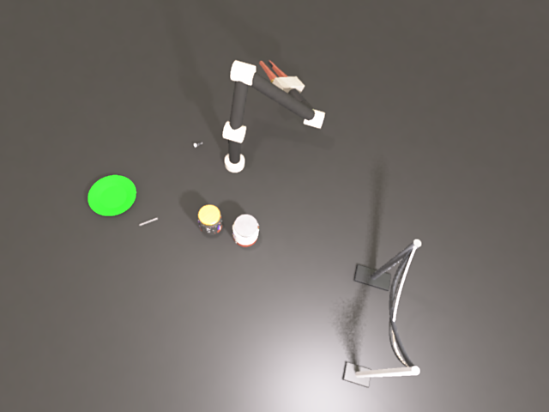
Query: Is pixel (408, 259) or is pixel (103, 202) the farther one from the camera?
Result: The farther one is pixel (103, 202).
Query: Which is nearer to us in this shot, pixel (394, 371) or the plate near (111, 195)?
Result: Pixel (394, 371) is closer to the camera.
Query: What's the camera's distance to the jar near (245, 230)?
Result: About 1.16 m.
